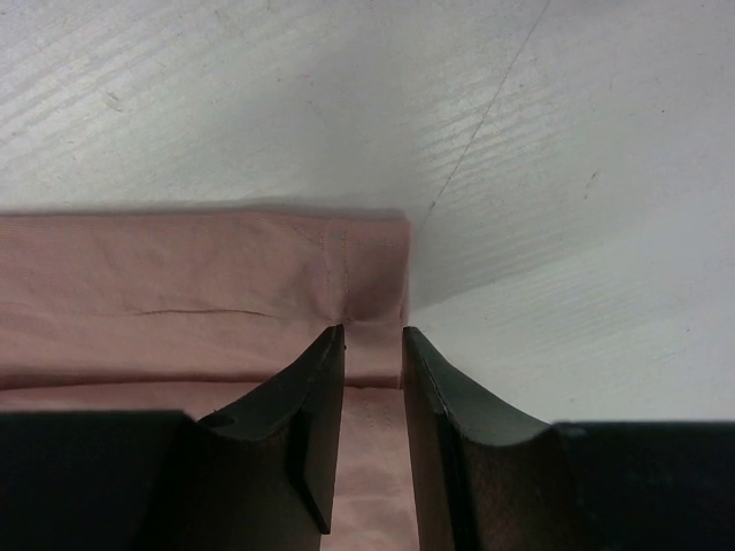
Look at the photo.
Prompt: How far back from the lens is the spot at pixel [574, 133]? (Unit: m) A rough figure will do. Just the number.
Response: 0.13

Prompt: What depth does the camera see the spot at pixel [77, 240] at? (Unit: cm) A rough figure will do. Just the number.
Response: 14

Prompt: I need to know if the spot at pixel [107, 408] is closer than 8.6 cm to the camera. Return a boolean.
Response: False

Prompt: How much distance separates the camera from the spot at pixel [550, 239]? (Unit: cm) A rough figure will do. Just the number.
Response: 15

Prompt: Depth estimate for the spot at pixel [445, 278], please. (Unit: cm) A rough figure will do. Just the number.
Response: 15

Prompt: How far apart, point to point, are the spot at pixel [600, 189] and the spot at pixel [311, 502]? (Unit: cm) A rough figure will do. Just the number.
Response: 12

